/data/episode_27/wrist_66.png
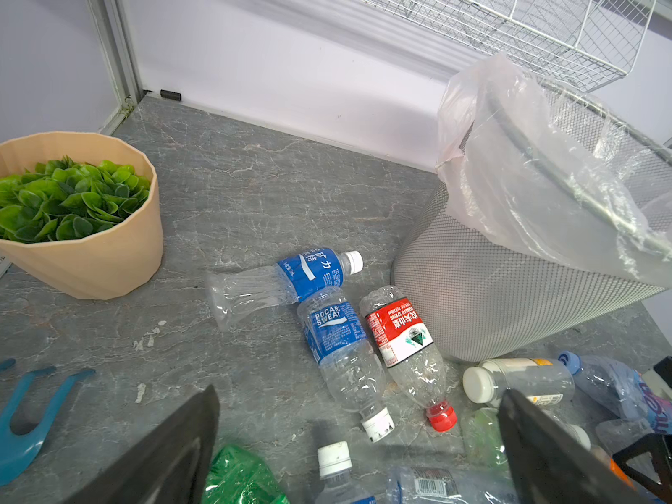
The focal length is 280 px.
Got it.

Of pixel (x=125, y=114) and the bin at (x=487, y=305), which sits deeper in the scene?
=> Pixel (x=125, y=114).
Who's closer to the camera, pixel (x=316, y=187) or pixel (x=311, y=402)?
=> Pixel (x=311, y=402).
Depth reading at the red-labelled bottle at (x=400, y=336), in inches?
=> 13.6 inches.
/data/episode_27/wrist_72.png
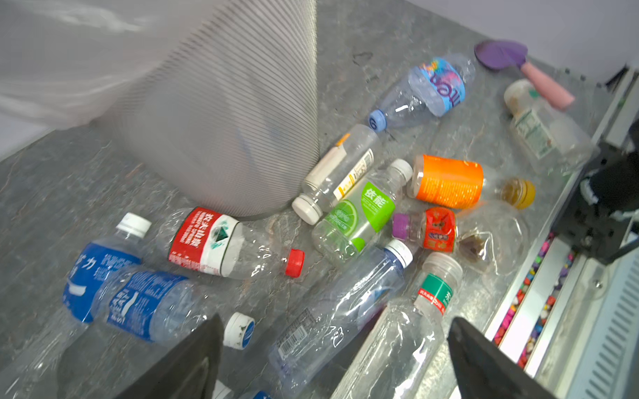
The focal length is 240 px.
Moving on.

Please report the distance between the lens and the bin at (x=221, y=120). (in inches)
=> 7.2 inches.
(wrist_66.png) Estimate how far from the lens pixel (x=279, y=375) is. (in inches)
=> 13.3 inches.
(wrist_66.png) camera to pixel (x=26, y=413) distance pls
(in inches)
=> 10.6 inches.
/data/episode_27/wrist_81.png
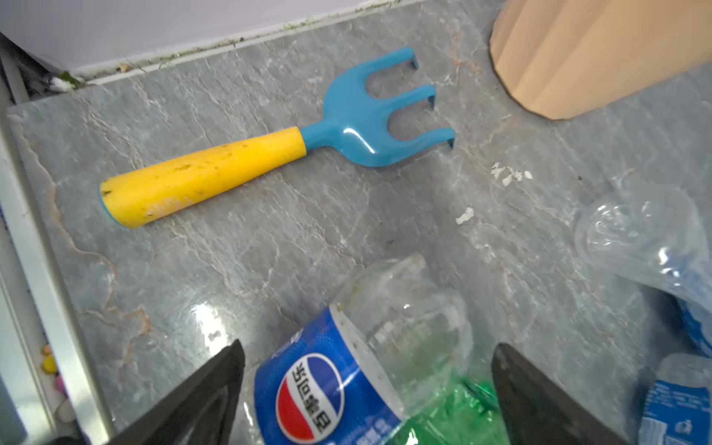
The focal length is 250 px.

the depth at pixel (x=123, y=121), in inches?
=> 5.8 inches.
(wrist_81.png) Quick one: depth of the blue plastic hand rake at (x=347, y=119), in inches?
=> 6.2 inches.
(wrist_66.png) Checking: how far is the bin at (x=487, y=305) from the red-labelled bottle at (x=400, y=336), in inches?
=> 4.1 inches.
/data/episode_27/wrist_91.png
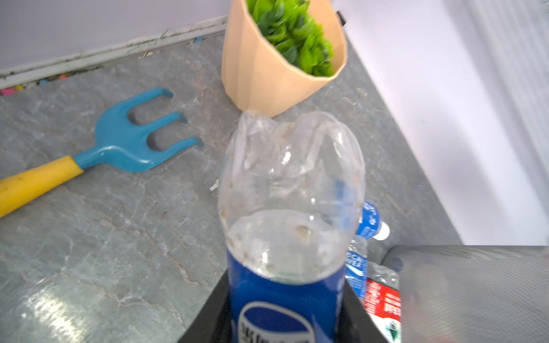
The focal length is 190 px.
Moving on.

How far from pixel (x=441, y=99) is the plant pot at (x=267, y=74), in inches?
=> 19.6 inches.
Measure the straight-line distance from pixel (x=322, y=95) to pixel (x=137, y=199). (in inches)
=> 13.5 inches.
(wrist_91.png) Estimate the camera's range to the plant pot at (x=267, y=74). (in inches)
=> 7.5 inches.
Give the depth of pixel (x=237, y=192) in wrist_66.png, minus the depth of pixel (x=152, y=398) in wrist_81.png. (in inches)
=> 13.7 inches.
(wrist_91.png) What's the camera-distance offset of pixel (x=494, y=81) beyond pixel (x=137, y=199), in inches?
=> 7.9 inches.
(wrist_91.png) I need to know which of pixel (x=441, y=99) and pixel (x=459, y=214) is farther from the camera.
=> Pixel (x=459, y=214).
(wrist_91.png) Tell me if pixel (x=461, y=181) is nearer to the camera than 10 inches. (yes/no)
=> No.
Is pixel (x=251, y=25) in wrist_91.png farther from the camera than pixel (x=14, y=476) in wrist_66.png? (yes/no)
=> No.
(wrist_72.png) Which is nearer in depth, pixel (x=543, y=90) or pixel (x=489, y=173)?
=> Pixel (x=489, y=173).
